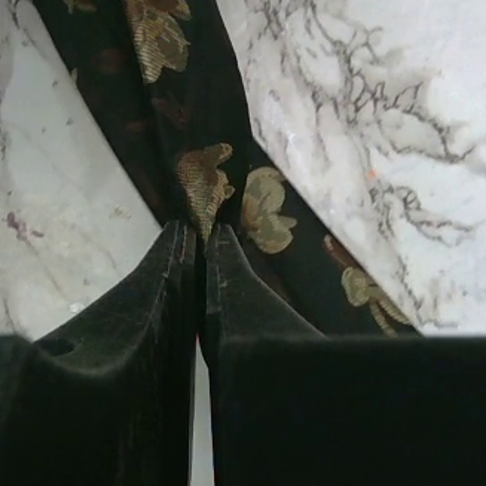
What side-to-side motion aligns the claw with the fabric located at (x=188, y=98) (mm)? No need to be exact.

left by 4 mm

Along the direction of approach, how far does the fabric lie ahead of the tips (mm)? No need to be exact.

approximately 37 mm

